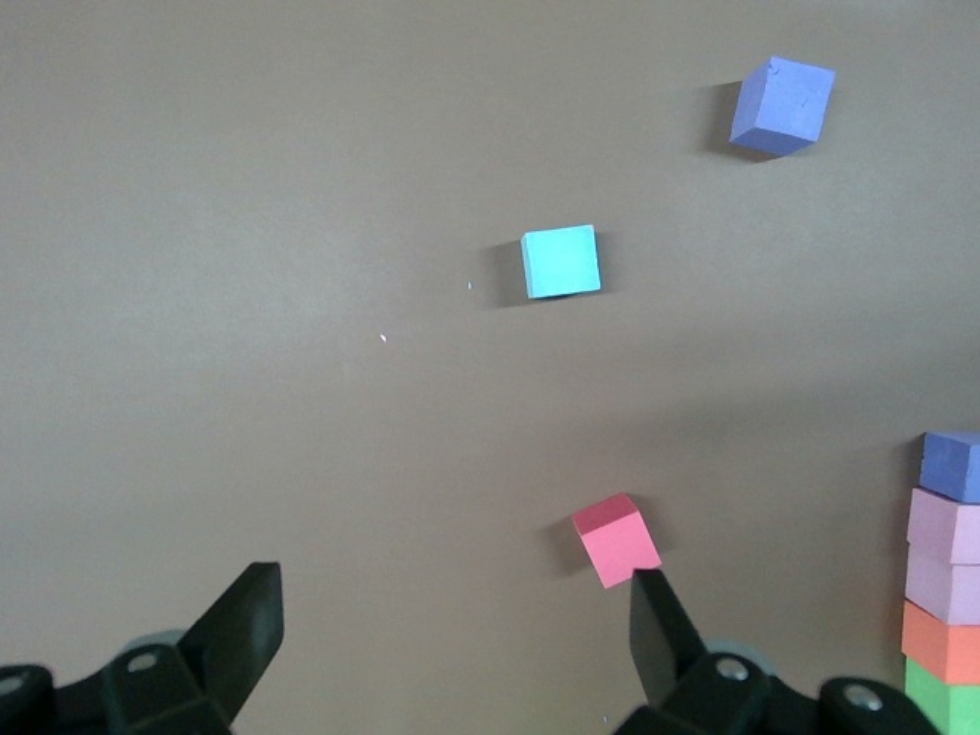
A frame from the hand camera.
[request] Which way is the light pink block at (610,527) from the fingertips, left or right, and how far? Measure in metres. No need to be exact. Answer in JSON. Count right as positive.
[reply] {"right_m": 0.12}
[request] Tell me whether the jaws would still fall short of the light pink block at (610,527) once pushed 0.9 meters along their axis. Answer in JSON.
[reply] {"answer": false}
